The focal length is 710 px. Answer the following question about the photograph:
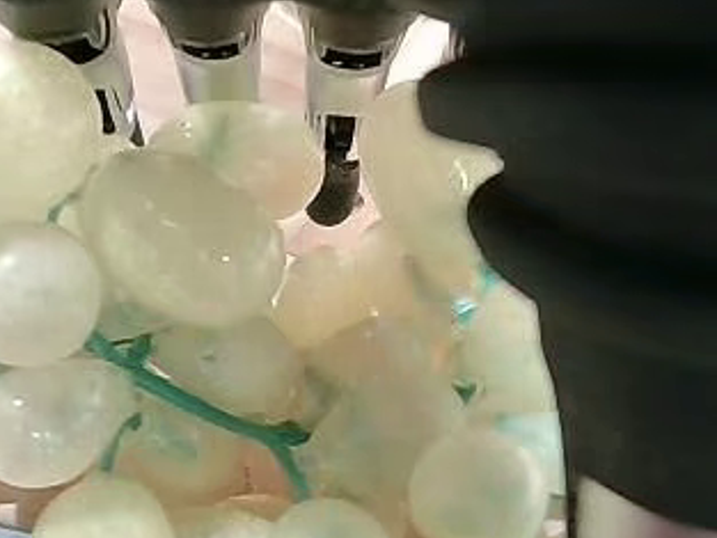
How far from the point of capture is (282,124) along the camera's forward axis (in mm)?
136

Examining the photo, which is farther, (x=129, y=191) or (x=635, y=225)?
(x=129, y=191)

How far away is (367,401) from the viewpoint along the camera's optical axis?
12.1 cm

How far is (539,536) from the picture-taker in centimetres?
10.8

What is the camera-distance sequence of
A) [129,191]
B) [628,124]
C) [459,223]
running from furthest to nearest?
1. [459,223]
2. [129,191]
3. [628,124]

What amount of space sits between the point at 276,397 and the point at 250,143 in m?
0.047

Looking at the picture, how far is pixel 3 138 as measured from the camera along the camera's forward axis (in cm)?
9.3

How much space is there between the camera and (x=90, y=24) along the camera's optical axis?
10.7 centimetres

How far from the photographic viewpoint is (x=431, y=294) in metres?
0.133

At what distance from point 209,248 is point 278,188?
1.48 inches

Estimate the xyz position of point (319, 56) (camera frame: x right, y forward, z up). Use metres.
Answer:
(-0.007, 0.128, 0.035)

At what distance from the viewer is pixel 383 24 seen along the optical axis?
0.116 meters

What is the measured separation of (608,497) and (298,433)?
0.064m

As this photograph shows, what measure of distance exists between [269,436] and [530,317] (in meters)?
0.051

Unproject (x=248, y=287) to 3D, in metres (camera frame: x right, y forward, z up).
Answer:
(-0.016, 0.106, -0.003)

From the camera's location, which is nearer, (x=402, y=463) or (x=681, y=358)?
(x=681, y=358)

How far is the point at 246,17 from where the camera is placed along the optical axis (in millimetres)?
111

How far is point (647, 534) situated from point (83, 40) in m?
0.099

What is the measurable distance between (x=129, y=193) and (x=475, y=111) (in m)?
0.055

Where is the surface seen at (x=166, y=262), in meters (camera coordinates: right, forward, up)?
(-0.027, 0.099, 0.001)

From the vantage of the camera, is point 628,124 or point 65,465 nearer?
point 628,124

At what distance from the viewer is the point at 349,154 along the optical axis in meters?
0.146

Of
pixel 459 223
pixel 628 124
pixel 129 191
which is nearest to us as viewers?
pixel 628 124
